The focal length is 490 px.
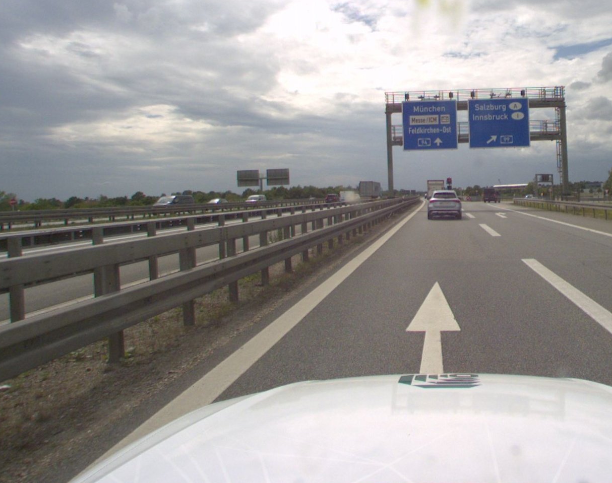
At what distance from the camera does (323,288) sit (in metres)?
8.27

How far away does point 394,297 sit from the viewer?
6926 millimetres

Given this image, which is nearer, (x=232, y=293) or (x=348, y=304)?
(x=348, y=304)

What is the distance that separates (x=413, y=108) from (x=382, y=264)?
3315cm

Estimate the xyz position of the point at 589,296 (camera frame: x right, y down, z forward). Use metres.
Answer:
(3.91, 0.80, 6.20)

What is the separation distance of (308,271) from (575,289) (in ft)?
16.6

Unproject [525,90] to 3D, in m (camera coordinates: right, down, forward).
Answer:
(19.04, -13.01, 38.95)

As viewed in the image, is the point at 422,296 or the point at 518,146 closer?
the point at 422,296

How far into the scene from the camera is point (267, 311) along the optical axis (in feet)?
22.2

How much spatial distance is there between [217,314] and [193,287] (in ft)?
3.81

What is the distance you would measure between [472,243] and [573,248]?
2.97 metres

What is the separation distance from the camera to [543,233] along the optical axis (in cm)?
1594

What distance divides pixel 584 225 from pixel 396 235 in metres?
8.86

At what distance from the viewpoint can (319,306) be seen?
6722mm

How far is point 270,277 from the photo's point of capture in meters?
9.41

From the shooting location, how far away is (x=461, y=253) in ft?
37.5

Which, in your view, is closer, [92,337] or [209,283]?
[92,337]

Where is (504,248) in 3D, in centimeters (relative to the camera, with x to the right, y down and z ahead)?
(516, 24, 1210)

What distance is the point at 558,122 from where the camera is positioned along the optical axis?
124ft

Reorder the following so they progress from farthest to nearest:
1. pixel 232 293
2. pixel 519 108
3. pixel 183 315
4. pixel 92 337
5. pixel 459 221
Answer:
pixel 519 108 → pixel 459 221 → pixel 232 293 → pixel 183 315 → pixel 92 337

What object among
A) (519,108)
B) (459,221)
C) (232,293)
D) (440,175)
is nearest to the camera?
(232,293)

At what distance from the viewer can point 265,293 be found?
7.95 meters

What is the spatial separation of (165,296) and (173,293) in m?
0.18
